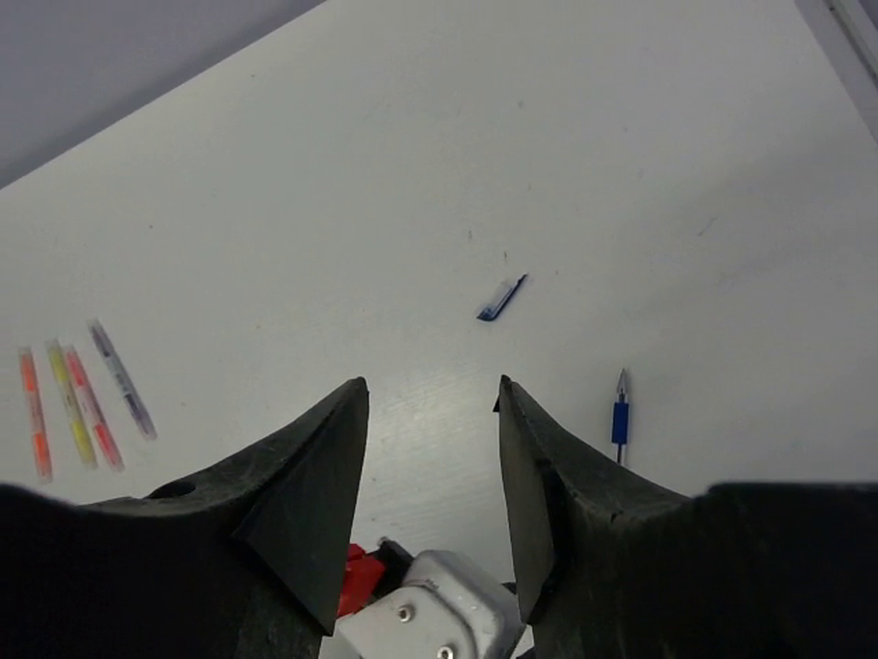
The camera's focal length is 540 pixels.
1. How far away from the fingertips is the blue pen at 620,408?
27 centimeters
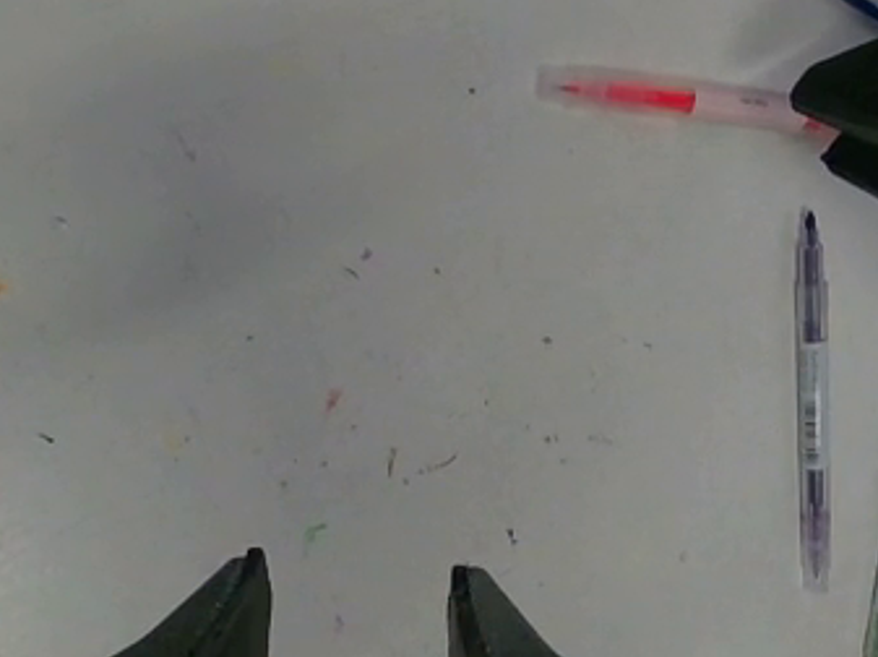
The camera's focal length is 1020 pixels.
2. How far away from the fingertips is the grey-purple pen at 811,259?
27 centimeters
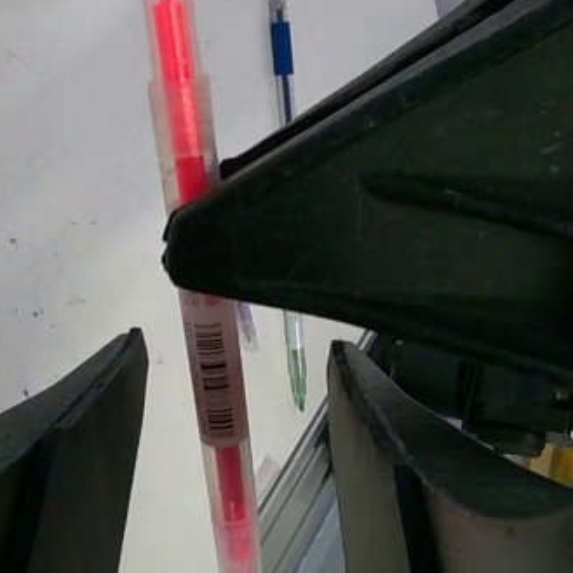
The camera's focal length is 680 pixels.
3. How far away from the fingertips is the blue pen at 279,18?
29 centimeters
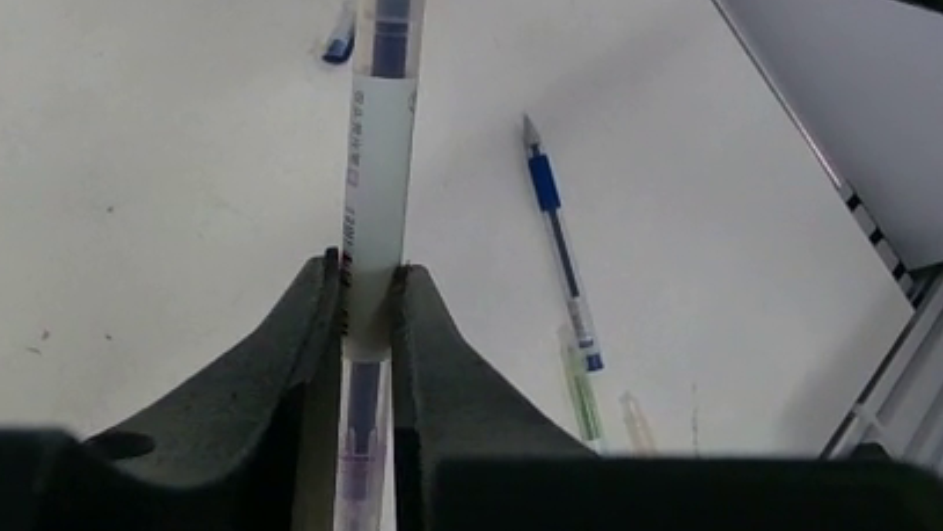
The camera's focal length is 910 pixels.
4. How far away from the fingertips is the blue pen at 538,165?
34 centimeters
